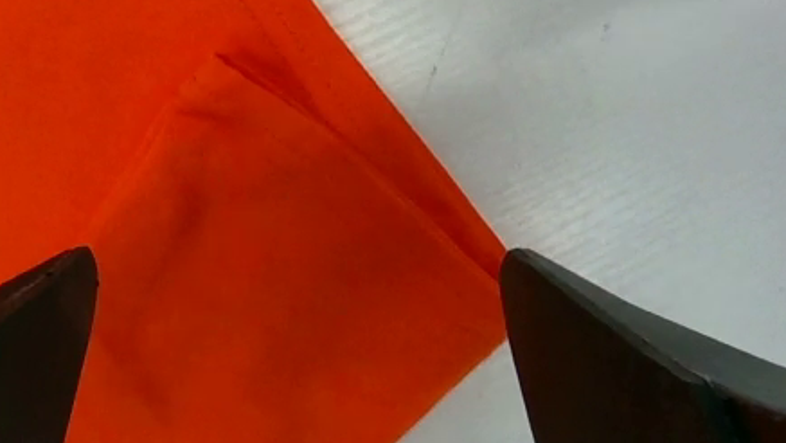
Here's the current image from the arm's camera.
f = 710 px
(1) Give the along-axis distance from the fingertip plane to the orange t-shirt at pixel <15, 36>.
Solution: 3.3 in
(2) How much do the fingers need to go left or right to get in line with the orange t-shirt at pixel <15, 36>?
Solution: 3.3 in left
